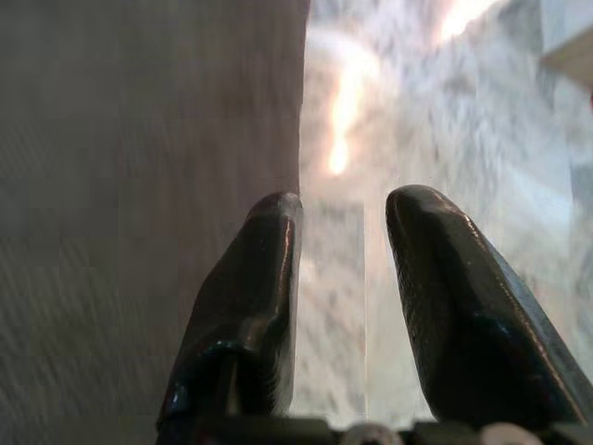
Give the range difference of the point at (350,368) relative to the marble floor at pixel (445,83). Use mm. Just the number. -304
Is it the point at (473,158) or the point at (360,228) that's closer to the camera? point at (360,228)
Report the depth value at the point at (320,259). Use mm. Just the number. 808
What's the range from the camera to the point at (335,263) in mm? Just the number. 821
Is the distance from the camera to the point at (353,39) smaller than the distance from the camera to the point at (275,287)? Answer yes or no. No
